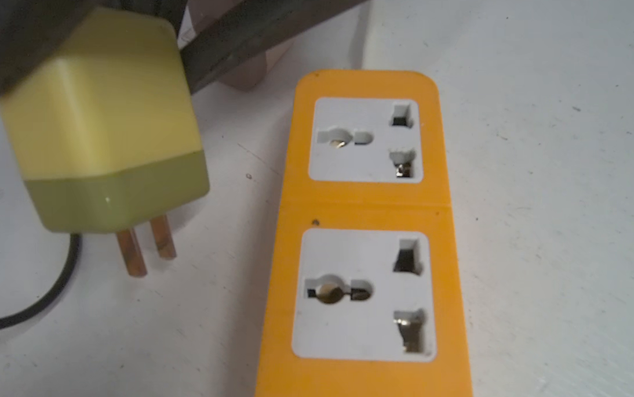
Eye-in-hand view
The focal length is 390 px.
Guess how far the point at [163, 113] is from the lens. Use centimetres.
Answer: Estimated at 9.4 centimetres.
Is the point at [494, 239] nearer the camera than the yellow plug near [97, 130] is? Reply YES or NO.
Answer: NO.
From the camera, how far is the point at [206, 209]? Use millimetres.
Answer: Maybe 141 millimetres.
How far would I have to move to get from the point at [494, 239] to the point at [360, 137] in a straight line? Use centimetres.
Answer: roughly 6.2 centimetres
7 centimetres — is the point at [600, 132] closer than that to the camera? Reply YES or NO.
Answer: NO.
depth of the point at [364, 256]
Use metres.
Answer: Roughly 0.103 metres.
